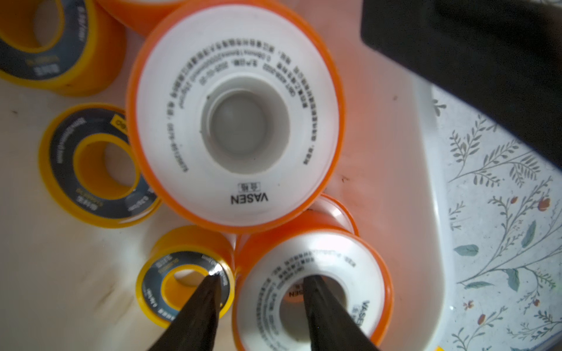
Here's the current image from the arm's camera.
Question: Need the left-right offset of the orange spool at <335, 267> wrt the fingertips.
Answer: Should be 1.1 inches right.

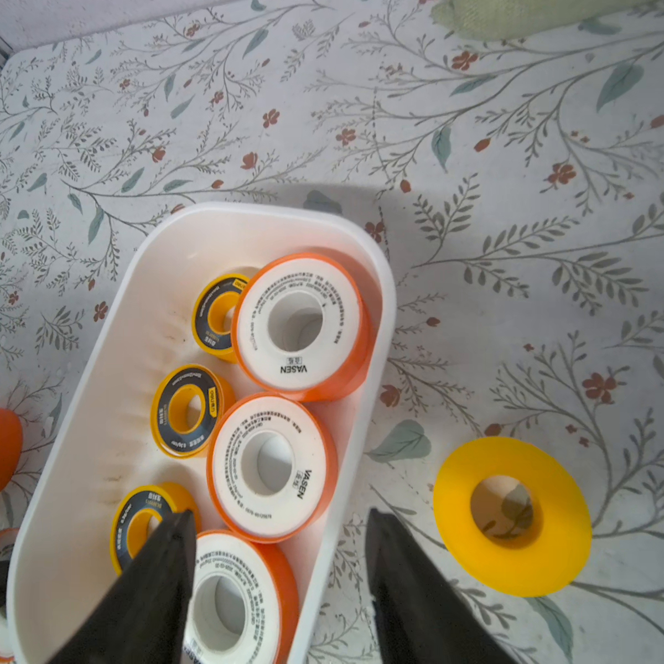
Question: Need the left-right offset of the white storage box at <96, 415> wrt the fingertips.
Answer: Should be 4.6 inches left.

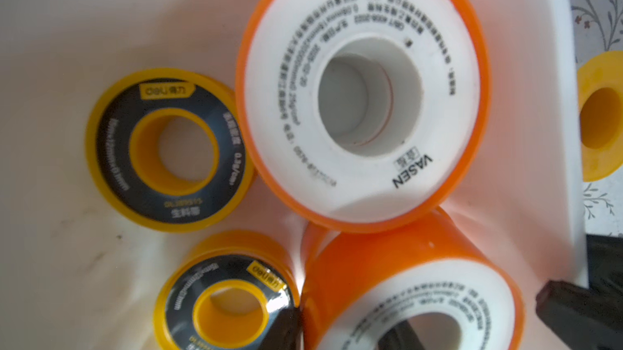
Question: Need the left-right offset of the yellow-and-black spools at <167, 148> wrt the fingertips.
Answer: Should be 2.7 inches left.

